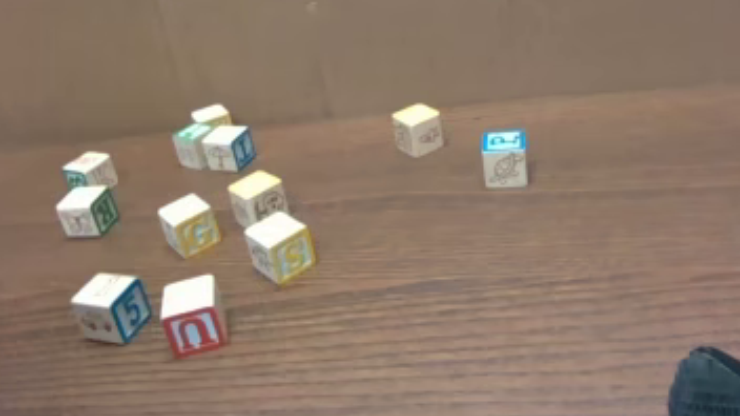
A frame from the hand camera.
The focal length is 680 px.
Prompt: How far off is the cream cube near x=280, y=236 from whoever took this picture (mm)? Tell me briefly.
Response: 426mm.

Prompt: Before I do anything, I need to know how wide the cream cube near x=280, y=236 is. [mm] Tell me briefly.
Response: 41mm, roughly.

